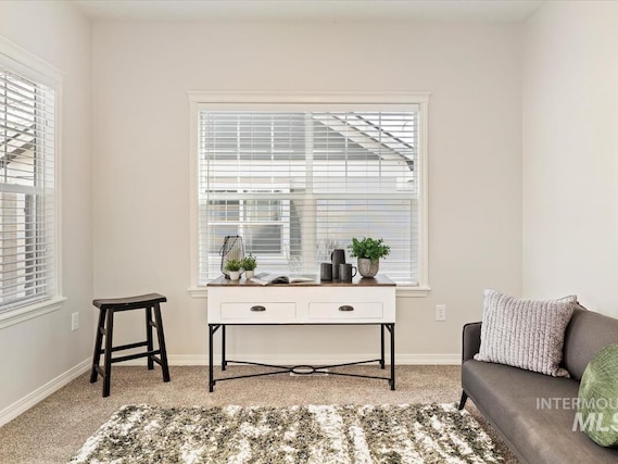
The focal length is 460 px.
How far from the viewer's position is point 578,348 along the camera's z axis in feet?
7.05

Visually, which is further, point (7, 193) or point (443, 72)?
point (443, 72)

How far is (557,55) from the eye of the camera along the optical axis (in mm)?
3066

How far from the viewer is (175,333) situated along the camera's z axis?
3.69 m

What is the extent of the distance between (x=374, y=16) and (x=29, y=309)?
10.3 feet

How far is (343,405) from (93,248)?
230 cm

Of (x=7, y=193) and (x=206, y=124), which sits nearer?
(x=7, y=193)

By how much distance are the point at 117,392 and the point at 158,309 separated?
59cm

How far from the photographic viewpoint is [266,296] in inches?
121

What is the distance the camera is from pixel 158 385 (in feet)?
10.6

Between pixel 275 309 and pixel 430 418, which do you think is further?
pixel 275 309

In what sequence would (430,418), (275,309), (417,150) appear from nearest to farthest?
(430,418) → (275,309) → (417,150)

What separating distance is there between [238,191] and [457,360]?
222 cm

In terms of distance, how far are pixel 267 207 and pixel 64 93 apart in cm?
165

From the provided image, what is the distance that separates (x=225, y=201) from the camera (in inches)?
147

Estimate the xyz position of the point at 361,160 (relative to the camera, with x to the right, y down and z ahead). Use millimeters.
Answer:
(424, -581, 3718)

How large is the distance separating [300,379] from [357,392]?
46 cm

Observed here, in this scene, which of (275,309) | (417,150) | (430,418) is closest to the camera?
(430,418)

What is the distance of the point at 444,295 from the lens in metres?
3.65

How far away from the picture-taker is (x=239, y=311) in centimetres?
308

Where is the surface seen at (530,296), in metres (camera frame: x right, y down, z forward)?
(1.71, 0.49, 3.50)

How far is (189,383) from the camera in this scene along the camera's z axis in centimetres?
327

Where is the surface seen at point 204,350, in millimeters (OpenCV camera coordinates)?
(-829, 943, 3688)
